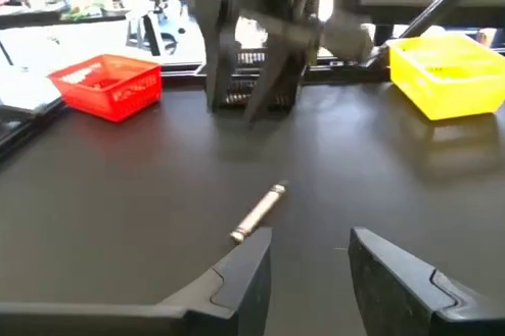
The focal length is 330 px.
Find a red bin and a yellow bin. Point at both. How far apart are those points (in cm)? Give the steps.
Red bin: pixel (119, 86), depth: about 45.5 cm
Yellow bin: pixel (446, 64), depth: about 50.4 cm
Offset across the image: about 48.2 cm
Depth offset = 50.4 - 45.5 = 4.9 cm
Total distance = sqrt(offset across the image^2 + depth offset^2) = sqrt(48.2^2 + 4.9^2) = 48.4 cm
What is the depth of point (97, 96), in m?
0.459
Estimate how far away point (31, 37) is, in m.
3.206
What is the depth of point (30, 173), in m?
0.398
